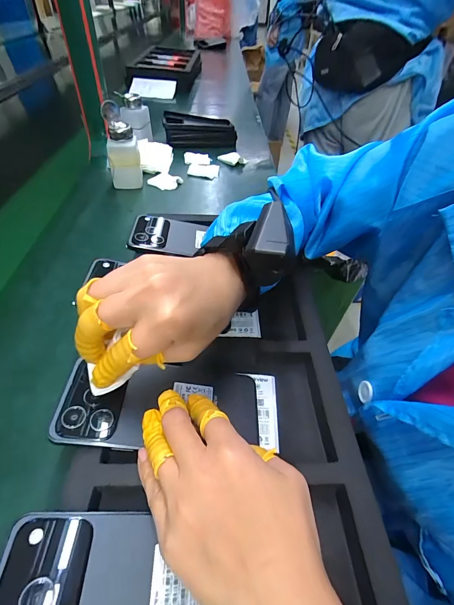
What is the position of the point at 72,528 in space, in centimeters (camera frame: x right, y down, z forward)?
(-9.7, 14.1, 19.3)

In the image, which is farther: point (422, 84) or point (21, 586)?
point (422, 84)

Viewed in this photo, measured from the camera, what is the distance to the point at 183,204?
0.559 metres

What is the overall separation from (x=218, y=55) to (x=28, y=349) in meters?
1.883

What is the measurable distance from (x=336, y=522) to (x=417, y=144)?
0.951ft

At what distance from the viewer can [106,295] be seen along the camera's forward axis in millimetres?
207

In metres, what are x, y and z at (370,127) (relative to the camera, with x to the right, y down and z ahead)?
(0.408, -0.496, 0.881)

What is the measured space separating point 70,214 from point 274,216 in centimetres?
41.6

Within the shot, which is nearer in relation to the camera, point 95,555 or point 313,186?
point 95,555

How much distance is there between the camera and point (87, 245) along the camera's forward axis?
469mm

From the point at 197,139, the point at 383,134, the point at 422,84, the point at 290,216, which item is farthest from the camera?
the point at 383,134

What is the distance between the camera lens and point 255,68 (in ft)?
7.235

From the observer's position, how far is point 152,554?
0.195 m

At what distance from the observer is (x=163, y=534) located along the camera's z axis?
0.175 m

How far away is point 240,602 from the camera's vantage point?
15.0 centimetres

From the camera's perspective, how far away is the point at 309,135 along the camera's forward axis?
99.3 cm

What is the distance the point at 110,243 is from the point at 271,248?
1.118ft

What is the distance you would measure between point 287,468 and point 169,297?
0.431ft

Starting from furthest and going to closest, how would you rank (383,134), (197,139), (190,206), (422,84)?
(383,134) → (422,84) → (197,139) → (190,206)

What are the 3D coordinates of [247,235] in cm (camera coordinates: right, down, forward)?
(1.5, -5.0, 23.3)

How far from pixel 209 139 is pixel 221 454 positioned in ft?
2.324

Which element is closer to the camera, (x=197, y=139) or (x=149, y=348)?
(x=149, y=348)

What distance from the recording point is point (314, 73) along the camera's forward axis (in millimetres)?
879
